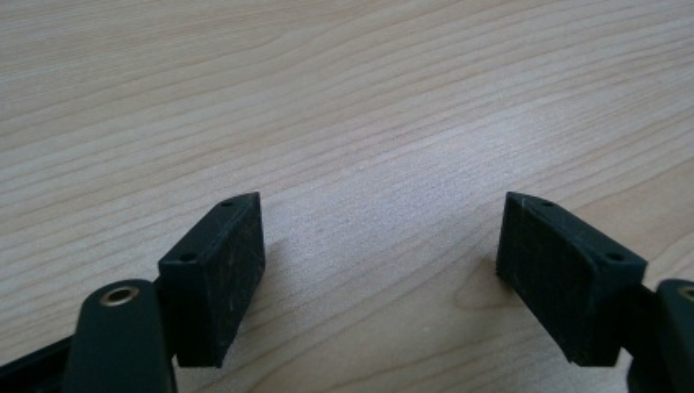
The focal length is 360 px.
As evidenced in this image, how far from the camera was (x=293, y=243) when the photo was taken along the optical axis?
0.11m

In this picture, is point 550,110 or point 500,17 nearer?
point 550,110

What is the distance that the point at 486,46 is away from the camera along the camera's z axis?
0.15 meters

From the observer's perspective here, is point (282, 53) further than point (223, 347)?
Yes

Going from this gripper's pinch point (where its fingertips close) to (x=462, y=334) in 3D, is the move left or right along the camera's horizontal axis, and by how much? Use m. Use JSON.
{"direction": "right", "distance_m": 0.021}

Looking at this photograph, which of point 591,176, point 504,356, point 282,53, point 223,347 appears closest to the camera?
point 223,347

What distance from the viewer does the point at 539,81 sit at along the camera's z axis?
14.3 cm

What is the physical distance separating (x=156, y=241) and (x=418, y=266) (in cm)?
8.1

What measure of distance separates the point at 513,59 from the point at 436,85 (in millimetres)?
38

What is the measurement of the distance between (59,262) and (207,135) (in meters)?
0.06

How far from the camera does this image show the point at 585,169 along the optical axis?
12.2 centimetres

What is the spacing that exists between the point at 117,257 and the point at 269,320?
0.05m

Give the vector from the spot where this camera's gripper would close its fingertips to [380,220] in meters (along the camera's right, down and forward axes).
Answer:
(0.000, 0.001, 0.001)

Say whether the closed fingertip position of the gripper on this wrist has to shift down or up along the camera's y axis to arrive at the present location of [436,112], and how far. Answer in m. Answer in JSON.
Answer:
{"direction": "up", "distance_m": 0.039}

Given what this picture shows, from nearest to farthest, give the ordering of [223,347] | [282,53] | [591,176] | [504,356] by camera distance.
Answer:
[223,347], [504,356], [591,176], [282,53]

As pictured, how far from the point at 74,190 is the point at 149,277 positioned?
4.4 cm

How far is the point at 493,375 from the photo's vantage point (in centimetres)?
9.2

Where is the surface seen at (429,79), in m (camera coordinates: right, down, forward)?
(0.034, -0.047, 0.143)

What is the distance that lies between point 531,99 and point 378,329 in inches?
4.18

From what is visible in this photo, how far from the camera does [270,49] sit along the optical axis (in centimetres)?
15.1

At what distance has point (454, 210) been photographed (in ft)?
0.38

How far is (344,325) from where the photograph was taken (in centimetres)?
9.8

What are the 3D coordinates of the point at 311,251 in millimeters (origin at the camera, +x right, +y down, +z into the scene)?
(-10, 17, 108)

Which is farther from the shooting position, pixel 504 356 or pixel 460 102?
pixel 460 102

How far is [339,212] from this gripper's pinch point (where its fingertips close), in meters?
0.01

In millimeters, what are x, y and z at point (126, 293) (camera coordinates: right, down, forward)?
(-39, 18, 63)

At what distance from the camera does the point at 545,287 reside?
0.246ft
